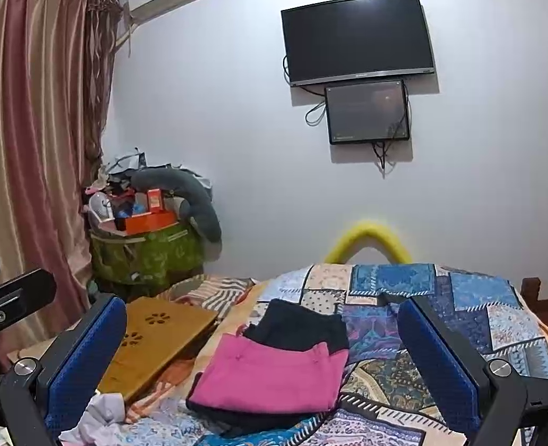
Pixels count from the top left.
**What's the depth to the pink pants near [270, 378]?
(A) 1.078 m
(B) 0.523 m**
B

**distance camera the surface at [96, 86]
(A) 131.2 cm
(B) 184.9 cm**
B

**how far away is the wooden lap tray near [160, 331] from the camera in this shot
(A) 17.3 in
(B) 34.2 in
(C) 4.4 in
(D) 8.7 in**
B

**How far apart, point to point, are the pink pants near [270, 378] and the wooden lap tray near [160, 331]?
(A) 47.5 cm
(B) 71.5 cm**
A

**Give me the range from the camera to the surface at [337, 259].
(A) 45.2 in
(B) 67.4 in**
B

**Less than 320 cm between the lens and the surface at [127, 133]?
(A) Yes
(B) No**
A

